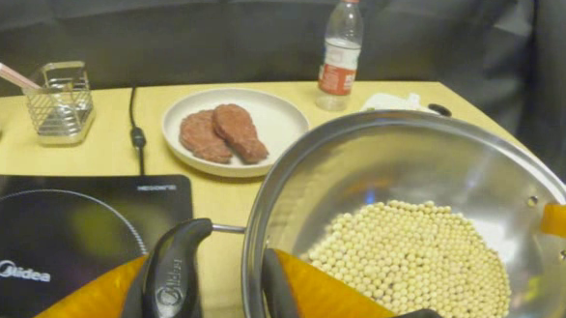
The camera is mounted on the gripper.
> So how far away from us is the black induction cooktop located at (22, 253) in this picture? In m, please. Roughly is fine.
~0.18 m
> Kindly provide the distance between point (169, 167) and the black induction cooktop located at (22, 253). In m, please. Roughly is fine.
~0.22 m
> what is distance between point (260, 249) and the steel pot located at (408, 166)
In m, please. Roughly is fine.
~0.18 m
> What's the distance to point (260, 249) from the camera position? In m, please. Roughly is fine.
~0.14 m
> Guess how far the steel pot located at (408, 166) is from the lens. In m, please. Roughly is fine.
~0.27 m
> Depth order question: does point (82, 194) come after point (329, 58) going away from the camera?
No
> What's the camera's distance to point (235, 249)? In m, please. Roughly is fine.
~0.29 m
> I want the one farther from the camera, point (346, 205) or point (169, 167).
Point (169, 167)
